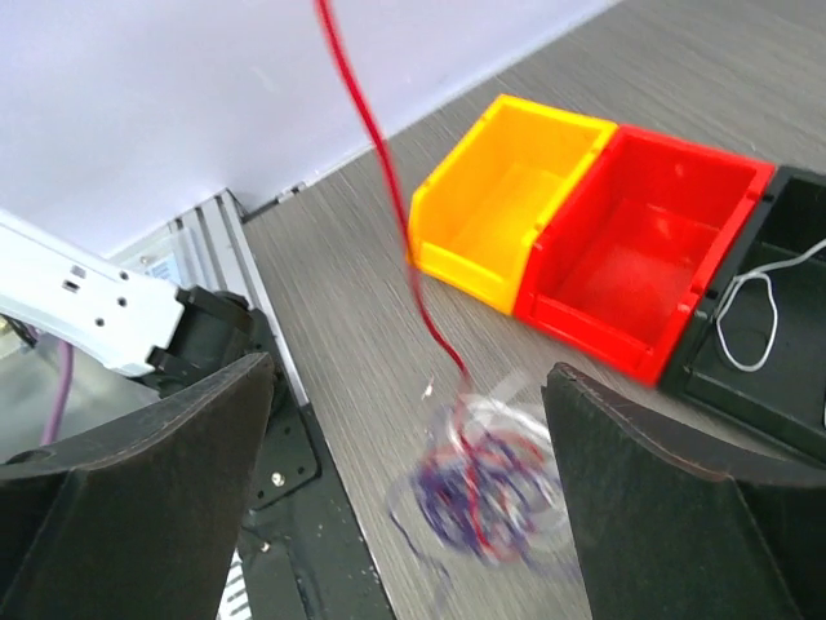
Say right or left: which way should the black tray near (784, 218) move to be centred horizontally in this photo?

Left

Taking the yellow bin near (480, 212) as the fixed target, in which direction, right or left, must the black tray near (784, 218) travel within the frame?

Left

